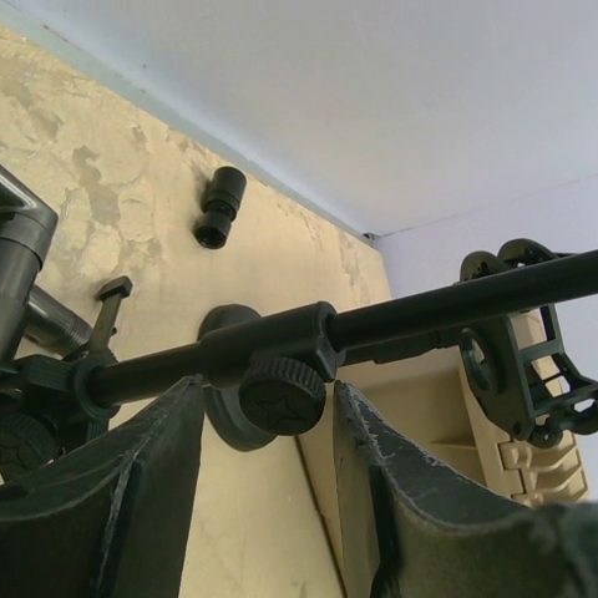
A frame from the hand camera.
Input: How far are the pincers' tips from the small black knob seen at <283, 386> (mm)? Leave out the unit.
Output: 18
